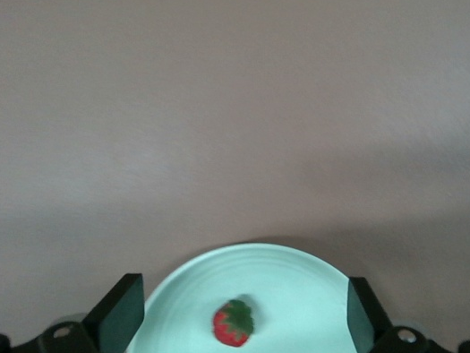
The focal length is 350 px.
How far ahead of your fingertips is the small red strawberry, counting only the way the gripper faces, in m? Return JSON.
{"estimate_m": 0.082}
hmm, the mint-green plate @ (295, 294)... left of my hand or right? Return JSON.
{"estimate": "right"}
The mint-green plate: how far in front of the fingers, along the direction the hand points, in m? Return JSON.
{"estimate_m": 0.104}
